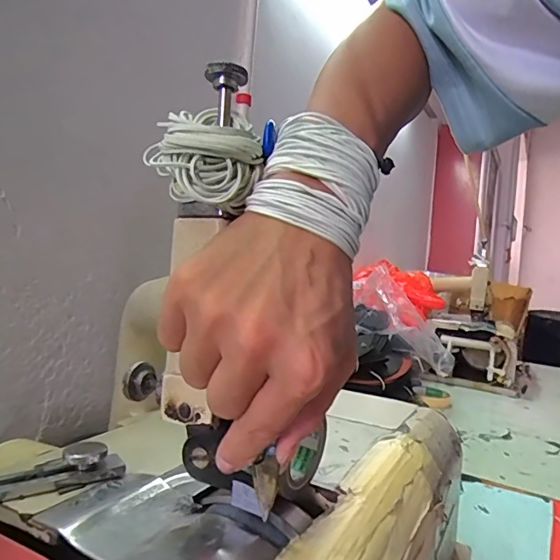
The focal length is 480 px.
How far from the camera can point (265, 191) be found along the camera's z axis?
23.0cm

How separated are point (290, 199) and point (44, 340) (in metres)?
0.392

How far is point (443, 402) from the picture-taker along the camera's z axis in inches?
38.63

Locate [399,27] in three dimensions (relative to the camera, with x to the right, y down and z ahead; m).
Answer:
(0.075, -0.159, 0.302)

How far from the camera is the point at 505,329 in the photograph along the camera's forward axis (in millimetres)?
1320

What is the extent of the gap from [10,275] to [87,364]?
148 mm

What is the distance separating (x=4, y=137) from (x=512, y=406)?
40.94 inches

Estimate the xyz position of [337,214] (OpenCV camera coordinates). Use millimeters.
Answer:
(27, -31, 229)

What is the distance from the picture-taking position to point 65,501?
0.253m

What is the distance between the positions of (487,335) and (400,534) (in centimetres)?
99.3

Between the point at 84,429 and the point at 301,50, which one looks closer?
the point at 84,429

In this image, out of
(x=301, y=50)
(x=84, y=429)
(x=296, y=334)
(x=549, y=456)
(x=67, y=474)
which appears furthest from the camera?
(x=301, y=50)

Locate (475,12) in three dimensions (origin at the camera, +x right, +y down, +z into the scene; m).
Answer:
(0.111, -0.151, 0.271)

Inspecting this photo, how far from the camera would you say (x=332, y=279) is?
0.215 metres

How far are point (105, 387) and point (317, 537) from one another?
42.2 centimetres

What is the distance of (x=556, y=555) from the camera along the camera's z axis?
48.2 cm

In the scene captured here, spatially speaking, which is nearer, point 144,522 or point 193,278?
point 193,278

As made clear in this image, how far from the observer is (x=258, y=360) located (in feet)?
0.621

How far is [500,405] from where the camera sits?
1030 millimetres

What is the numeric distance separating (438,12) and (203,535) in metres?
0.316

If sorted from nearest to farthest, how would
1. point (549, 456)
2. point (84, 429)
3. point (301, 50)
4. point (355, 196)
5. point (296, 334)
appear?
point (296, 334), point (355, 196), point (84, 429), point (549, 456), point (301, 50)

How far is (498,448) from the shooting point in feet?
2.529
